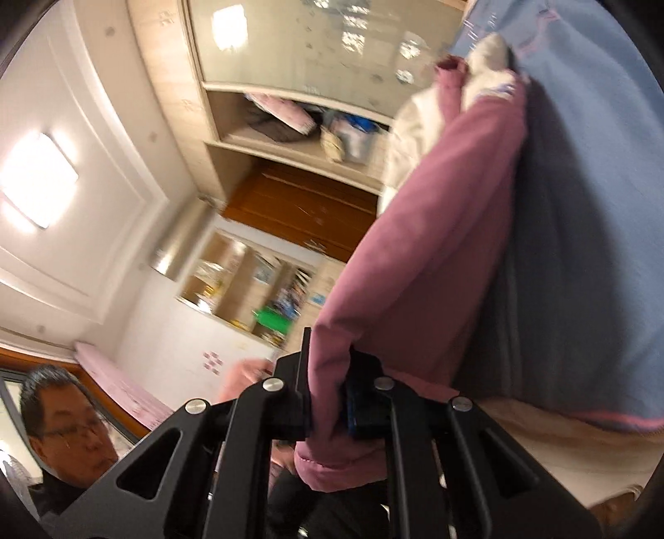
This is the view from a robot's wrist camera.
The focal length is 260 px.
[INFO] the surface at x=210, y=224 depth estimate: 2.60 m
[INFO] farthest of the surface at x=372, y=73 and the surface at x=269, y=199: the surface at x=269, y=199
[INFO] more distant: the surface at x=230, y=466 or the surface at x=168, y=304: the surface at x=168, y=304
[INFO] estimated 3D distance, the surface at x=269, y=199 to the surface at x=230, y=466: 2.78 m
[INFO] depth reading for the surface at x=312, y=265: 2.48 m
